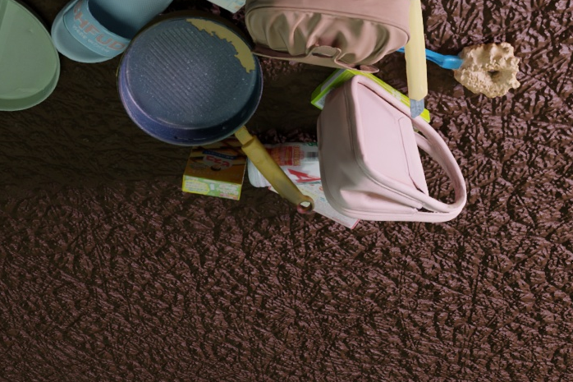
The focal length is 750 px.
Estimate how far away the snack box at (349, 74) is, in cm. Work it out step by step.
Endpoints: (310, 95), (429, 111)
Actual size ≈ 17.6 cm
Size in the image = √((429 − 310)² + (111 − 95)²) = 120 px
Distance = focal length × actual size / size in the image = 750 × 17.6 / 120 = 110.0 cm
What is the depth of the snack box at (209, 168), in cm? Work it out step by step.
Endpoints: (184, 168), (245, 168)
Actual size ≈ 9.3 cm
Size in the image = 245 − 184 = 61 px
Distance = focal length × actual size / size in the image = 750 × 9.3 / 61 = 114.3 cm
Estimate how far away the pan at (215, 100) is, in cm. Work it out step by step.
Endpoints: (121, 103), (310, 198)
Actual size ≈ 29.5 cm
Size in the image = √((310 − 121)² + (198 − 103)²) = 212 px
Distance = focal length × actual size / size in the image = 750 × 29.5 / 212 = 104.4 cm
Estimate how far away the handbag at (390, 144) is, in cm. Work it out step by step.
Endpoints: (321, 181), (465, 181)
Actual size ≈ 19.8 cm
Size in the image = 465 − 321 = 144 px
Distance = focal length × actual size / size in the image = 750 × 19.8 / 144 = 103.1 cm
